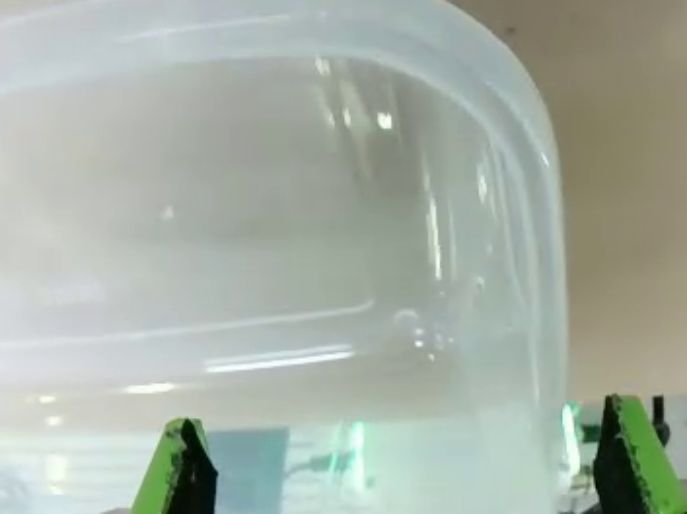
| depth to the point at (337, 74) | 19.6 cm |
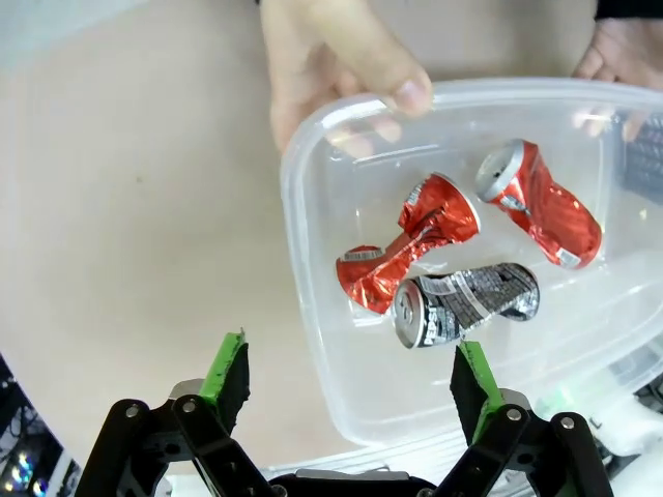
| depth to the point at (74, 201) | 32.5 cm |
